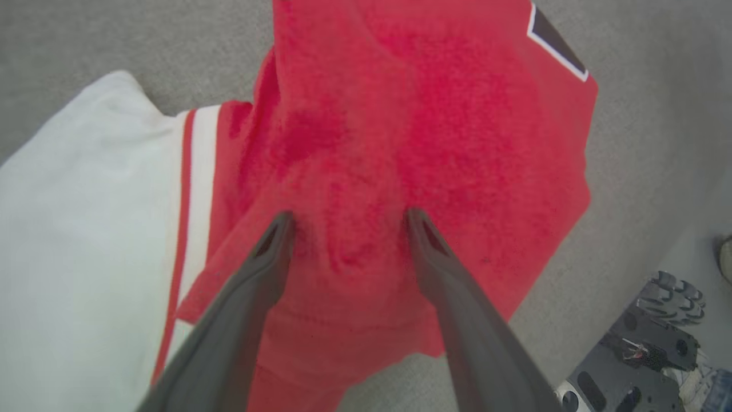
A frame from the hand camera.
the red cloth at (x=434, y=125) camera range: 13.7 cm.
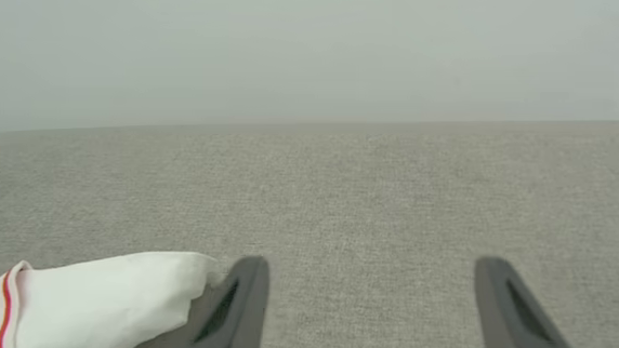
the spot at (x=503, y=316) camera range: 8.3 cm.
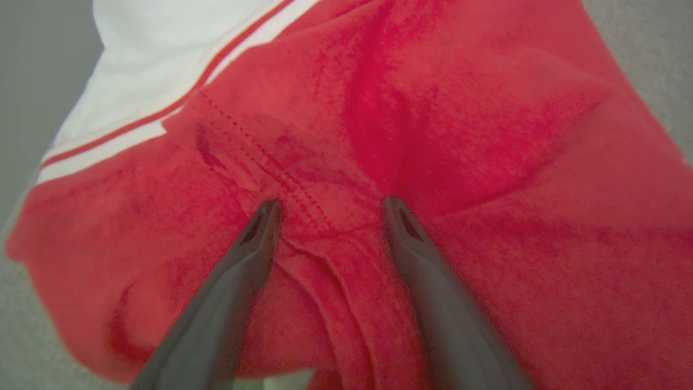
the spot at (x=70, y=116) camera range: 12.2 cm.
